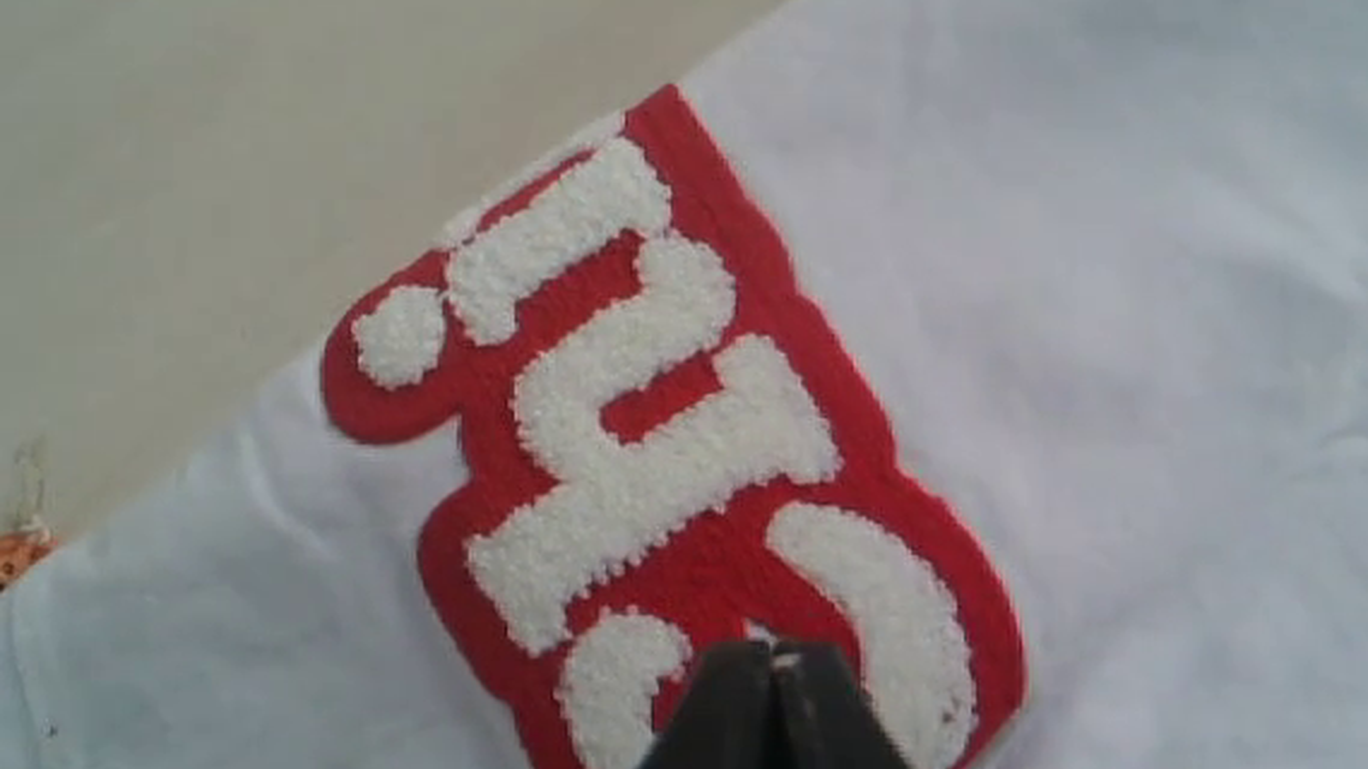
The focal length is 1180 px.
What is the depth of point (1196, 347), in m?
0.204
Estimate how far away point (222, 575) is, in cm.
24.8
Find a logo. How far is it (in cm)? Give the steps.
Pixel: (652, 472)
Opposite edges: (466, 658), (873, 393)
Size in the image = sqrt((873 - 466)^2 + (658 - 393)^2) = 486 px
Actual size ≈ 8.7 cm
Depth = focal length * actual size / size in the image = 1180 * 8.7 / 486 = 21.1 cm
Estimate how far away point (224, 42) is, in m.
0.286
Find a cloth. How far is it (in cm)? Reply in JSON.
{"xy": [1203, 373], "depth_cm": 20.3}
